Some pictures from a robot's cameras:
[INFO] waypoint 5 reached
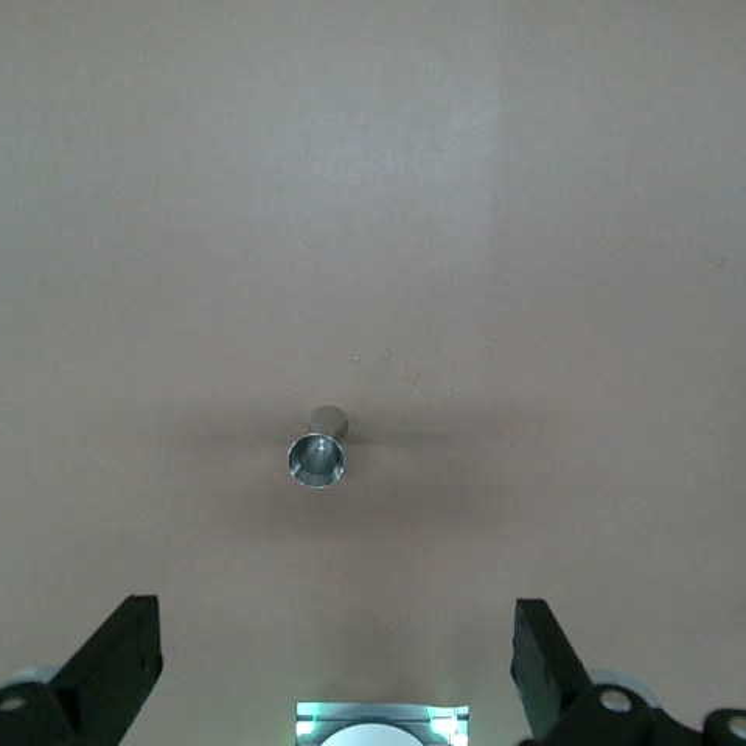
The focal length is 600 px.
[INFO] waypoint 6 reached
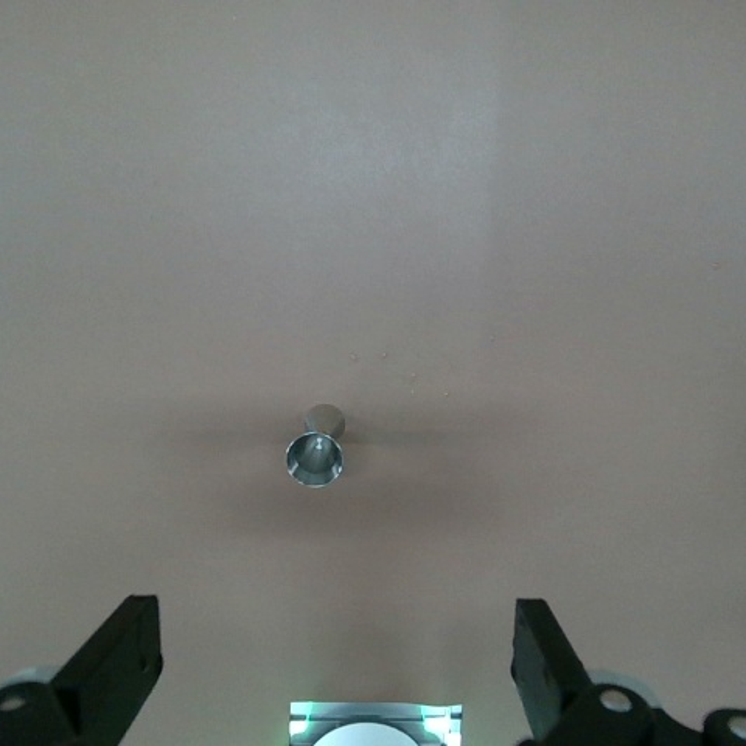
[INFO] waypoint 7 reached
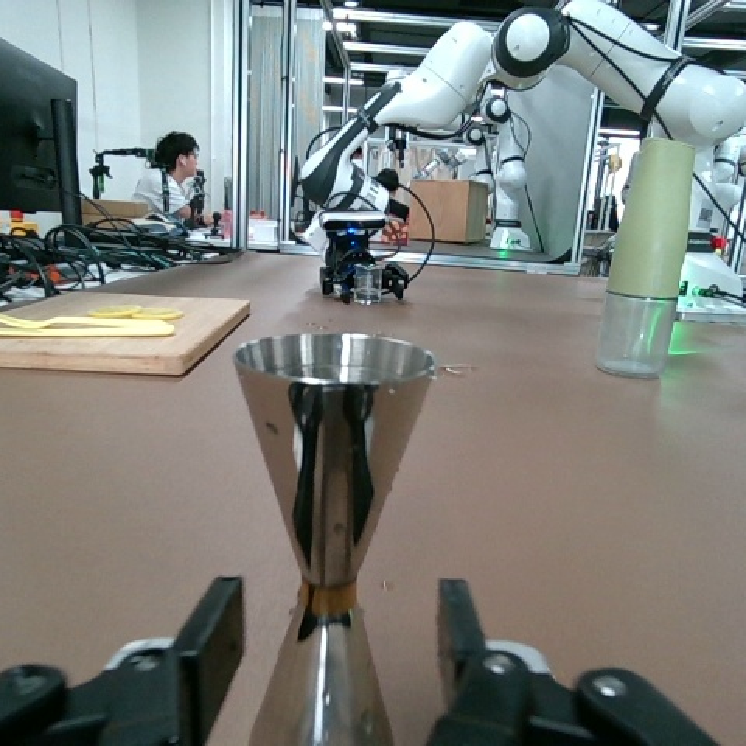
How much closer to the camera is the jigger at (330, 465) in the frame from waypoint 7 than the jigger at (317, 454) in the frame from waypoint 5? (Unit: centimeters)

40.6

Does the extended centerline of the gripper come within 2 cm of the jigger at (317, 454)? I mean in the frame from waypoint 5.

No.

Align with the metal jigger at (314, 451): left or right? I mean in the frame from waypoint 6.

left

